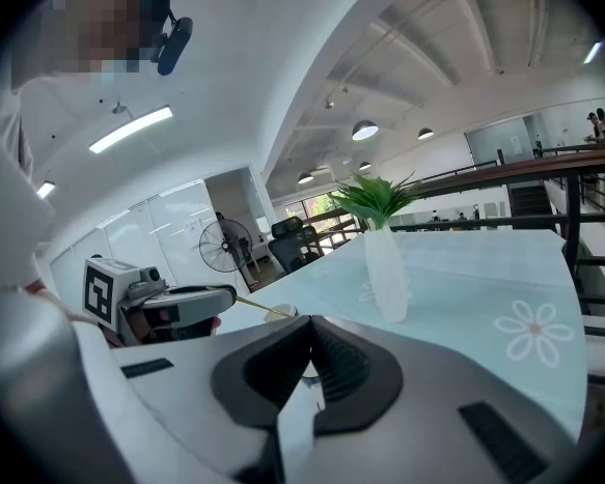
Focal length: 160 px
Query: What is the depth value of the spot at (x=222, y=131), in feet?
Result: about 8.0 ft
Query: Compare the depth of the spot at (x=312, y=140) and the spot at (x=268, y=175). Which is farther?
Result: the spot at (x=312, y=140)
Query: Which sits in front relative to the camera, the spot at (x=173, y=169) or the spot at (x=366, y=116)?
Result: the spot at (x=173, y=169)
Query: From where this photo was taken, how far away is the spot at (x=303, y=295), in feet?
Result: about 1.9 ft
